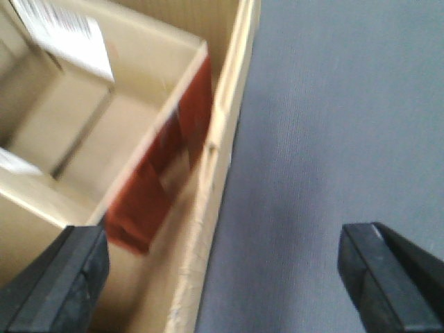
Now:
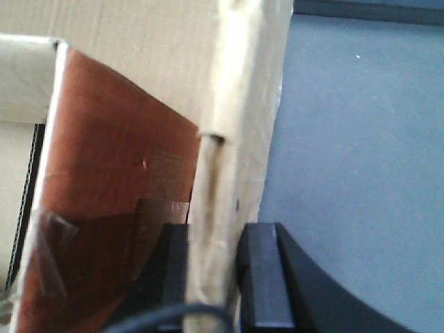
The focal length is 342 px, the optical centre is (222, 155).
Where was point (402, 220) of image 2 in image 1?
[388, 99]
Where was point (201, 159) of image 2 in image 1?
moved
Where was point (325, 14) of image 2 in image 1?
out of view
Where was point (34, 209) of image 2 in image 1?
moved
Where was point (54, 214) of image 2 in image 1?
moved
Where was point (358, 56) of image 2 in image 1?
out of view
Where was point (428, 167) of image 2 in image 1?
[421, 36]
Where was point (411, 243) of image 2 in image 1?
[398, 124]
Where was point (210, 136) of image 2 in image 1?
moved
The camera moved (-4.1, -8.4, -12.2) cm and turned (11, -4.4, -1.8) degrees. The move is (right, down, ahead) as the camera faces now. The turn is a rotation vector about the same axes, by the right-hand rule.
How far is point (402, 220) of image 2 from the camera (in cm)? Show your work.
Same point in image 1: (388, 99)
Lens distortion: small
Corrected for the turn = (388, 99) rotated by (-11, 4.4, 1.8) degrees = (420, 170)
Disparity in y = 170 - 220 = -50 px
Pixels from centre = 170 - 155 = 15 px
Depth = (focal length * move down - pixels from centre * move ahead) / disparity = (342 * (-8.4) - 15 * (-12.2)) / (-50) = (-2872.8 - (-183)) / (-50) = -2689.8 / (-50) = 53.8 cm
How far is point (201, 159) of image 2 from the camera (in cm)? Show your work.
Same point in image 1: it moved, so can't triangulate
Estimated depth: about 8.8 cm
